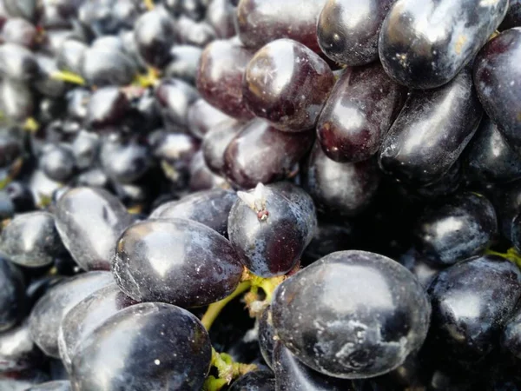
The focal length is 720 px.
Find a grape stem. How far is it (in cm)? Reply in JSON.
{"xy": [222, 304], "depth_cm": 14.0}
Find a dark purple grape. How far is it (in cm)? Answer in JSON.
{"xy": [352, 314], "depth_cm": 11.1}
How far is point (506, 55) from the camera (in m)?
0.122
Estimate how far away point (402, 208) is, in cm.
15.7
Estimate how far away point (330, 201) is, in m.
0.147
